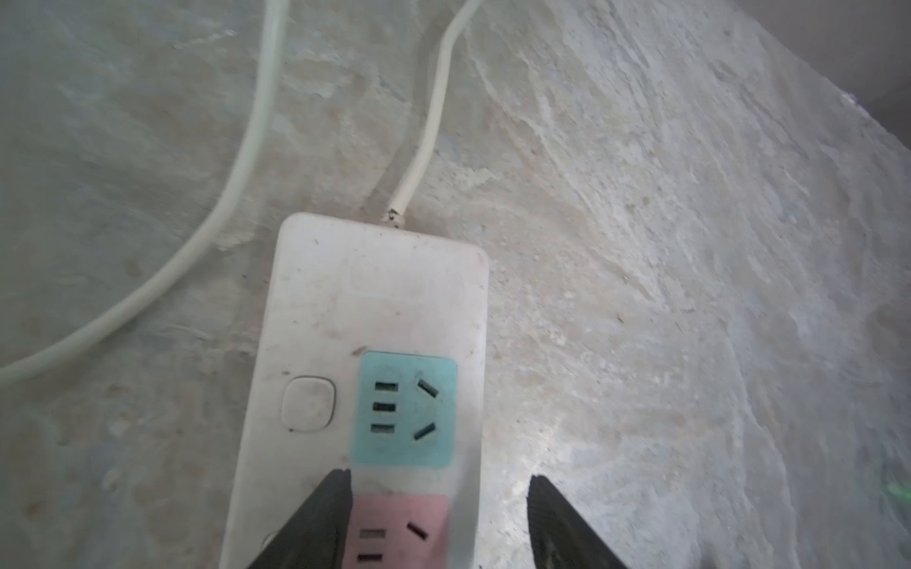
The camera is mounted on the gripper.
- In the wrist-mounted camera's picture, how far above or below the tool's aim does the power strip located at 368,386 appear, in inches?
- 0.8 in up.
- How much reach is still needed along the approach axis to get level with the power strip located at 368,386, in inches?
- 0.6 in.
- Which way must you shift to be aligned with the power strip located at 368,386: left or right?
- Left.
